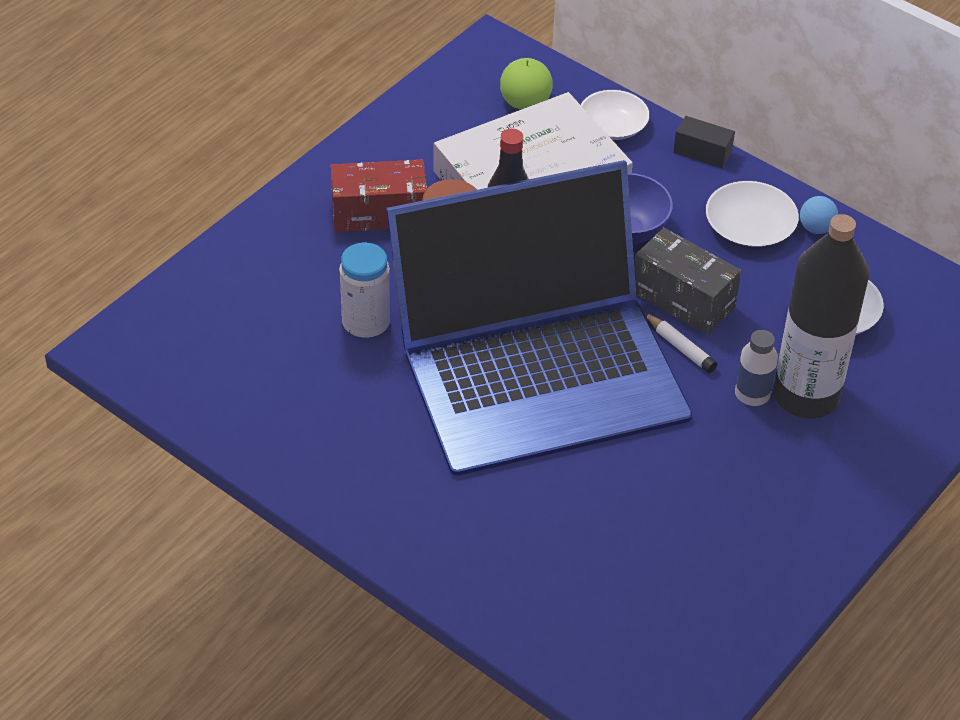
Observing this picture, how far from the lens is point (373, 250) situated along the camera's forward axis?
104.51 inches

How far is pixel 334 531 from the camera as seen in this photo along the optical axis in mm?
2507

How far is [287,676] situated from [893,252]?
1099 mm

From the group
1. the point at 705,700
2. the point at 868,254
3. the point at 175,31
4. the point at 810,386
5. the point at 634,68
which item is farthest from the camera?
the point at 175,31

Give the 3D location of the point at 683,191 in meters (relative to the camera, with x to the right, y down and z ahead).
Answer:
(0.290, -0.240, 2.919)

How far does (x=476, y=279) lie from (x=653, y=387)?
0.889ft

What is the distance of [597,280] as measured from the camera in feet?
8.963

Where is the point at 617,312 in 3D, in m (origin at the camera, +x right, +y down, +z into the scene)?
(0.184, -0.064, 2.742)

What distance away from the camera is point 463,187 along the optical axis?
274.6 centimetres

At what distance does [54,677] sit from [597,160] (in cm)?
112.7

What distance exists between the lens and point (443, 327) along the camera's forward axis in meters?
2.695

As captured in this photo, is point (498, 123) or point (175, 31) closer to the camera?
point (498, 123)

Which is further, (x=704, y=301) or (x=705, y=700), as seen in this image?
(x=704, y=301)

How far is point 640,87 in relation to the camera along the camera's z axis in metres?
3.347

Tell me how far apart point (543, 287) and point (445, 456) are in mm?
285

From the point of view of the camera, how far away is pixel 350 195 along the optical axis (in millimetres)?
2802

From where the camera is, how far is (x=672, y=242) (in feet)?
9.010
